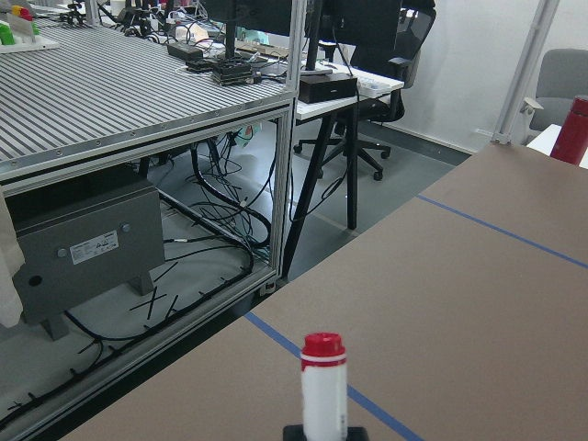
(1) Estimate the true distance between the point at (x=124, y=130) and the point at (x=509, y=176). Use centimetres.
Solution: 80.1 cm
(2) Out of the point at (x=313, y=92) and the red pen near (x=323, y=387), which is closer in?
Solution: the red pen near (x=323, y=387)
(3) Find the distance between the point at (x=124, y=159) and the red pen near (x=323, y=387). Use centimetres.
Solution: 92.0 cm
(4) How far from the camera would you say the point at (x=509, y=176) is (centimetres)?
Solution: 82.5 cm
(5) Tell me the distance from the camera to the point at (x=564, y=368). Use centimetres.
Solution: 43.7 cm
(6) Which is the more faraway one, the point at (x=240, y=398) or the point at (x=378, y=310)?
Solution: the point at (x=378, y=310)
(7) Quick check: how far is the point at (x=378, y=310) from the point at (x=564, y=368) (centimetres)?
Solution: 19.5 cm
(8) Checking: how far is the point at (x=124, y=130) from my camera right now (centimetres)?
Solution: 92.8 cm
